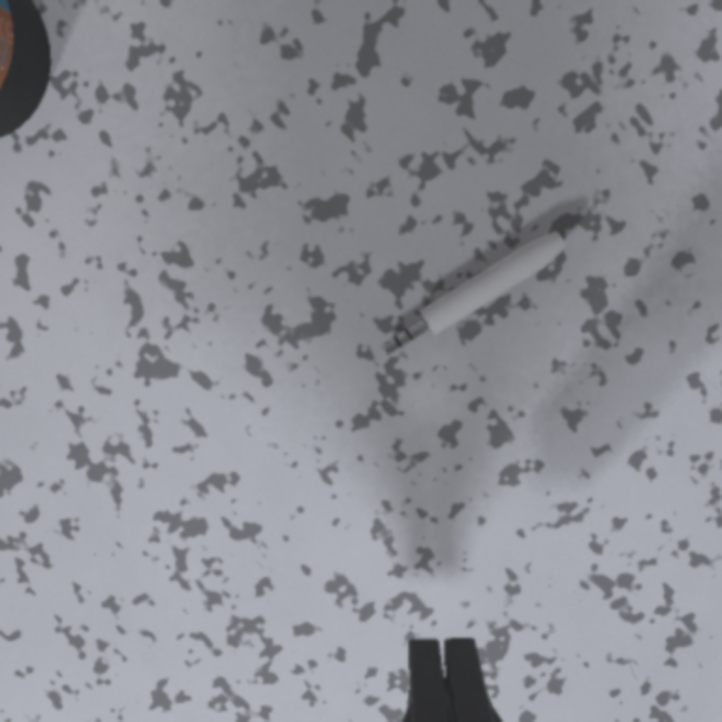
If you want to line up with the plug, is it a left or a right move?
right
How far forward is the plug, measured from the fingertips along where the gripper points (m)? Just the number.
0.023
What does the arm have to do, in the gripper's frame, to bring its fingertips to pixel (519, 713) (m)? Just the number. Count right and up and forward as positive.
0.027, -0.036, 0.029
